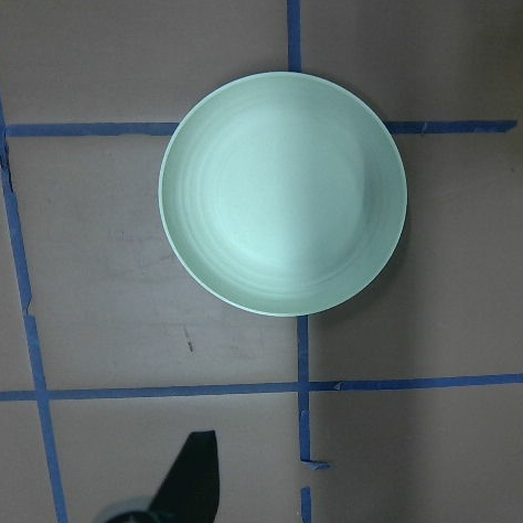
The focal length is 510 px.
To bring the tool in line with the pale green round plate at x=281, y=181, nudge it left.
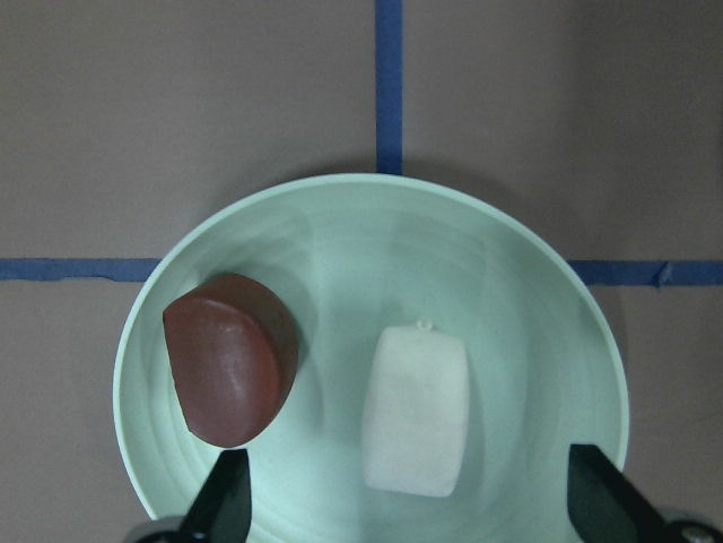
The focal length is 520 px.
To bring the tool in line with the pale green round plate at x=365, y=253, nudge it left.
